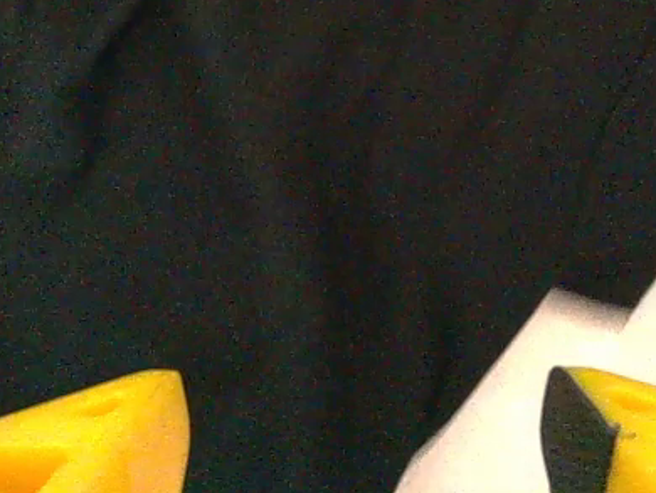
side shift to align with the large black short-sleeved cloth t-shirt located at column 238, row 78 ... Left by 2 inches.
gripper approach distance the large black short-sleeved cloth t-shirt ... 8 inches.
